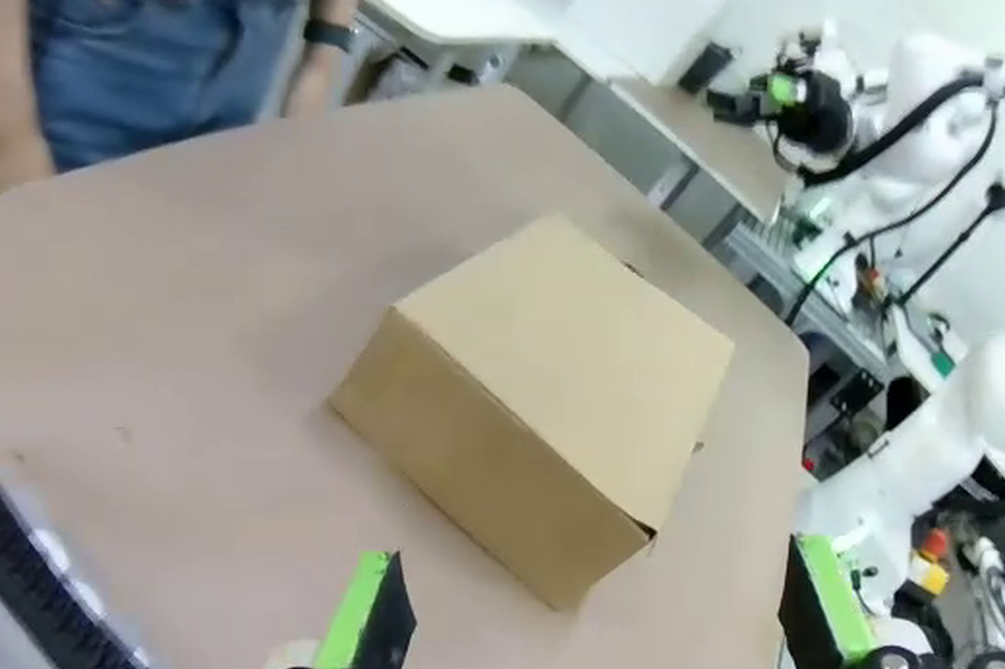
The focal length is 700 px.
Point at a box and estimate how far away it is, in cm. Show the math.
Location: (536, 387)
Edge pixels: (425, 286), (671, 500)
Size in the image = √((671 - 425)² + (500 - 286)²) = 326 px
True size ≈ 17.9 cm
Distance = focal length · true size / size in the image = 700 · 17.9 / 326 = 38.4 cm
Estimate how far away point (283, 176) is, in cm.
52.0
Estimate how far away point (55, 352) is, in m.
0.303
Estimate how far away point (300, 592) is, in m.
0.309
